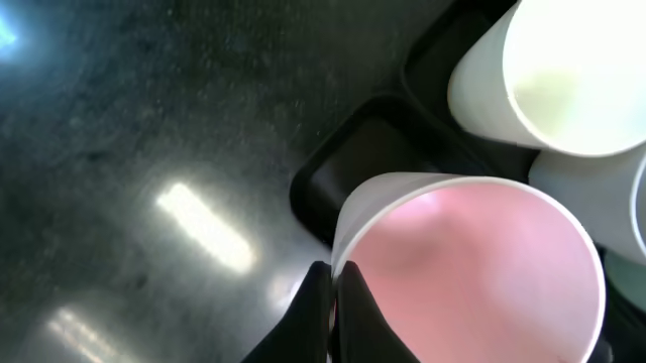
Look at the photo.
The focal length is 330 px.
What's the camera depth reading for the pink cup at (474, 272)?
Approximately 13.5 centimetres.
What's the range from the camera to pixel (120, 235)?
About 21.4 centimetres from the camera.
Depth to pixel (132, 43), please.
Looks like 21.0 centimetres.
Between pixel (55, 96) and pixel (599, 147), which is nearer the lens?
Pixel (599, 147), it seems.
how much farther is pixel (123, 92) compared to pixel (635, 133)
It's 7.7 centimetres farther away.
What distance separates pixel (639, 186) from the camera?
Approximately 14.3 centimetres.
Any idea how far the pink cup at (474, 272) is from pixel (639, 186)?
Around 8.4 centimetres, point to point.
